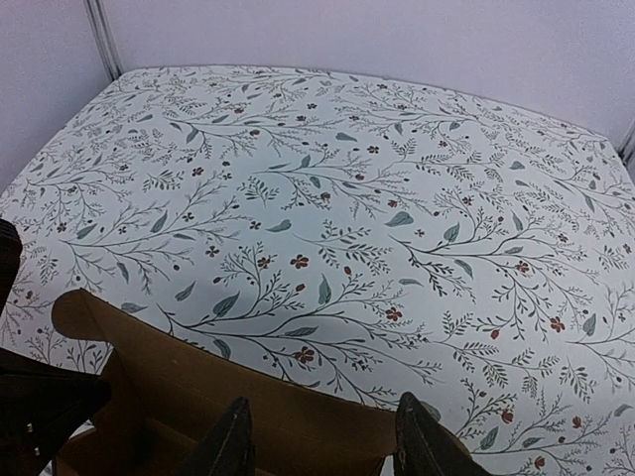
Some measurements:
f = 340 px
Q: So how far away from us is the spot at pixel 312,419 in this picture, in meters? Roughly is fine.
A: 0.14
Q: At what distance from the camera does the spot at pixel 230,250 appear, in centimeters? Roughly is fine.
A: 34
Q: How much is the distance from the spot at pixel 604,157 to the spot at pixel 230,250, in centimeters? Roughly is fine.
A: 66
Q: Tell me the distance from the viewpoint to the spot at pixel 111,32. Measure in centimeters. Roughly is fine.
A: 60
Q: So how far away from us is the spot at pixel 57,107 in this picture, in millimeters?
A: 544
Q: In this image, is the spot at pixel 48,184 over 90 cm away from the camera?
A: No.
